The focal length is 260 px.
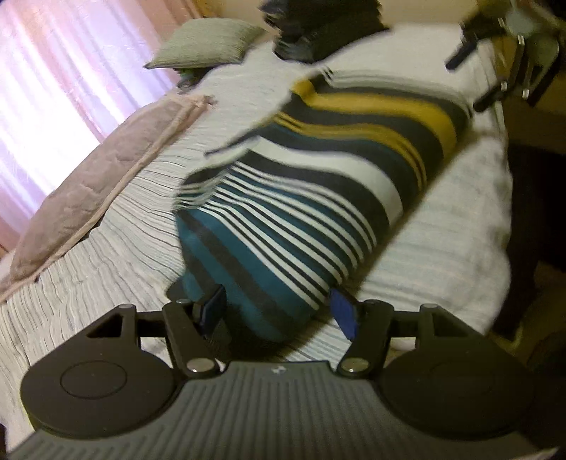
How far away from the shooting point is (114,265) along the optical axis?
1.096ft

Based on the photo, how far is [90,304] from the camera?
0.293 metres

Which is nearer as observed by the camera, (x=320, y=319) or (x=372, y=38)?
(x=320, y=319)

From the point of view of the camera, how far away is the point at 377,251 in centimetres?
19.0

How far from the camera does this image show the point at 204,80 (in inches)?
34.32

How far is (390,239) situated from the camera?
191mm

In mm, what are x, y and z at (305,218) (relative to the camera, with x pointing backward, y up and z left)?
(-172, 10, -14)

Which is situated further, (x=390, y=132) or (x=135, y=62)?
(x=135, y=62)

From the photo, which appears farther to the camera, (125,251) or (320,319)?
(125,251)

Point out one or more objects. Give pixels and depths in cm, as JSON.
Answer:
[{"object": "pink blanket", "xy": [92, 191], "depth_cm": 48.5}, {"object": "striped garment", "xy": [311, 198], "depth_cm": 17.7}, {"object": "grey cushion", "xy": [209, 42], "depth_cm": 81.4}]

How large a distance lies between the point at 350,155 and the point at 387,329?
0.465 ft

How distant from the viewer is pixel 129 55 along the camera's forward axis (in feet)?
4.333

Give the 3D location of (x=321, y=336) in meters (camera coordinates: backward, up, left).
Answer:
(-0.162, -0.067, -0.025)

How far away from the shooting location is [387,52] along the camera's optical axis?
0.482 meters

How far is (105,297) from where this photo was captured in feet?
0.955

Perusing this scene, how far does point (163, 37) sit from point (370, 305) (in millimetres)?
2233

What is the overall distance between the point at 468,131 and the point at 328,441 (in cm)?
31.3

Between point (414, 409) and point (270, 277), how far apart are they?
0.125 metres
